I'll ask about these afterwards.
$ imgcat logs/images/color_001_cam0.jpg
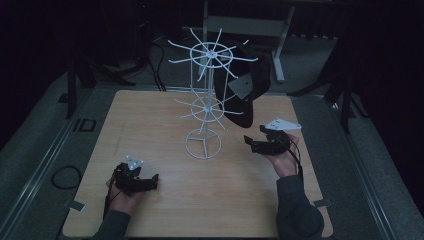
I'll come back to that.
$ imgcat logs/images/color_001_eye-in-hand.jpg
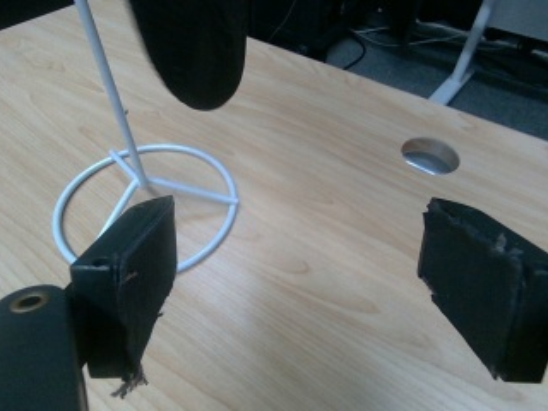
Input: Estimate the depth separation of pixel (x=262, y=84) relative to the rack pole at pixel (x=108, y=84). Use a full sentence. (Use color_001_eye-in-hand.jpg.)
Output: Along the optical axis, pixel (x=262, y=84) is offset behind the rack pole at pixel (x=108, y=84) by 21.3 centimeters.
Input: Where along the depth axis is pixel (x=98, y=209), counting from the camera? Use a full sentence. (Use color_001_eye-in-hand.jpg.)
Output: The range from the camera to pixel (x=98, y=209) is 28.1 centimeters.
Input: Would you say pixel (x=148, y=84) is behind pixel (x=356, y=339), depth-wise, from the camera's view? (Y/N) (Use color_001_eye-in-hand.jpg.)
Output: Y
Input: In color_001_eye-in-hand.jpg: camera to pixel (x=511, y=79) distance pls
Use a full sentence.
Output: As far as I can tell, pixel (x=511, y=79) is 159.9 centimeters from the camera.
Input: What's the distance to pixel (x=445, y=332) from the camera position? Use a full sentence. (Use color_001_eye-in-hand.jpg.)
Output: From the lens, pixel (x=445, y=332) is about 22.6 centimeters away.
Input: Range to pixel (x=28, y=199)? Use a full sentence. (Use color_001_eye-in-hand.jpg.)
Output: The camera is separated from pixel (x=28, y=199) by 28.5 centimeters.
